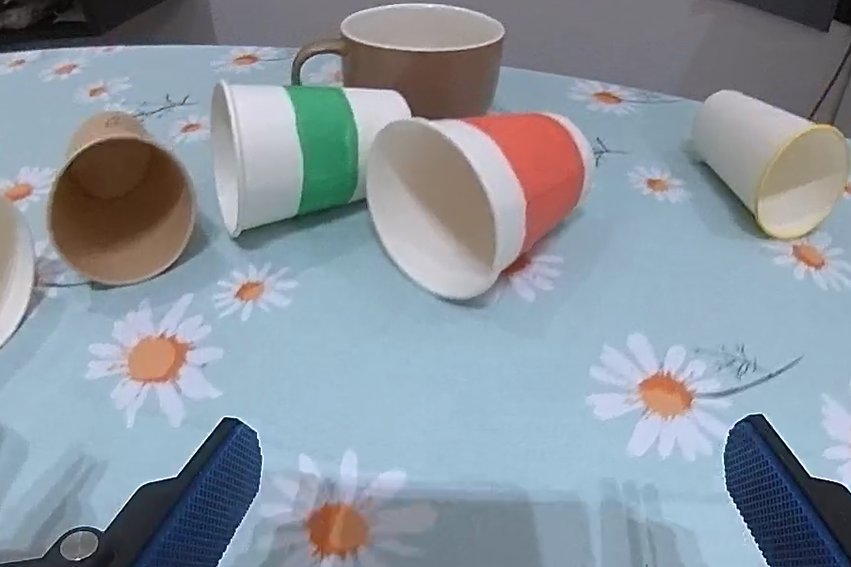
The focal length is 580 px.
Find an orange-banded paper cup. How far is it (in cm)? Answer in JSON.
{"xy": [463, 197], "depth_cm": 23.6}
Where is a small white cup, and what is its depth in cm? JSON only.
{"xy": [781, 162], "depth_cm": 29.1}
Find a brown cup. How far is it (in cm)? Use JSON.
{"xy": [431, 52], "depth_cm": 29.3}
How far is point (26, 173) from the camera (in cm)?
29.2
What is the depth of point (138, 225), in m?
0.26
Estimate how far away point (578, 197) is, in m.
0.27
